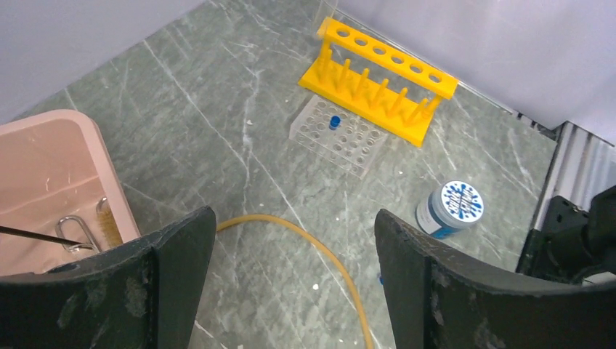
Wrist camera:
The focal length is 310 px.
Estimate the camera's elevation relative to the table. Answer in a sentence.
It's 41.2 cm up.
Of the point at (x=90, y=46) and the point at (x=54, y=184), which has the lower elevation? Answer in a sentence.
It's the point at (x=90, y=46).
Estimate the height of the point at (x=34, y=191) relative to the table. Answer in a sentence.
It's 5.6 cm up.
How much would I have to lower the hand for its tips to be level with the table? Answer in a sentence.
The tips are 27.2 cm up.
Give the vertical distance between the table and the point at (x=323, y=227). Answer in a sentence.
Its height is 0.0 cm.
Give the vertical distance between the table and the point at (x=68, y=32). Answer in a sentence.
It's 6.8 cm up.
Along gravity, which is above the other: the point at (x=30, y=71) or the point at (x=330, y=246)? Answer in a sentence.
The point at (x=30, y=71) is higher.
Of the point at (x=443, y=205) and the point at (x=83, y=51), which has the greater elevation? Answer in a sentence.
The point at (x=443, y=205) is higher.
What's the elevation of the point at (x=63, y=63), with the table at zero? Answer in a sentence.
Its height is 3.2 cm.
